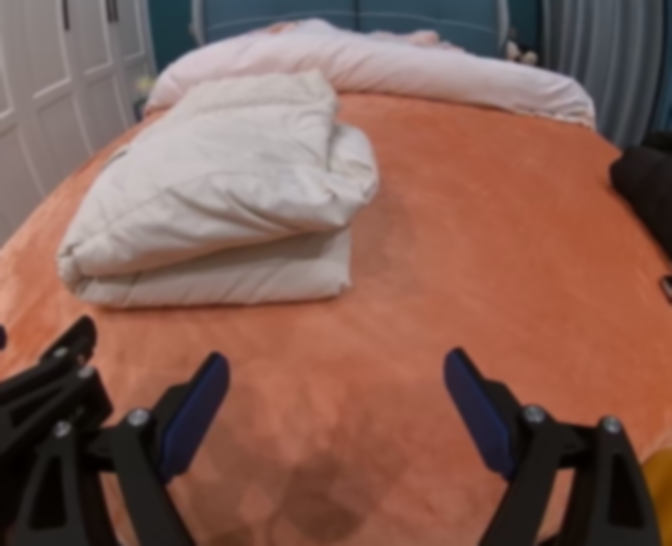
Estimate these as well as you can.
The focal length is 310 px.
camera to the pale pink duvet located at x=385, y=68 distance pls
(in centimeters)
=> 74.1
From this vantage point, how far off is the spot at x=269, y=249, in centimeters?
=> 18.9
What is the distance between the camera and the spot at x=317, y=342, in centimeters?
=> 20.0
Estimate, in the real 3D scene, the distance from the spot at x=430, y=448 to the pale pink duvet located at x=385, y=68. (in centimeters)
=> 91.7
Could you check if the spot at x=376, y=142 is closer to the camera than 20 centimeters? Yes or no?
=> No.
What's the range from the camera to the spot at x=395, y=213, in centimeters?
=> 31.0
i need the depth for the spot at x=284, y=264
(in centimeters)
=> 19.4
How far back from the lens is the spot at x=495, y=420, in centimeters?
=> 7.1
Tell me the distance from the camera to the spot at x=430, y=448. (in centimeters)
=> 14.5
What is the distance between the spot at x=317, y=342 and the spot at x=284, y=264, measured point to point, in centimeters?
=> 5.6
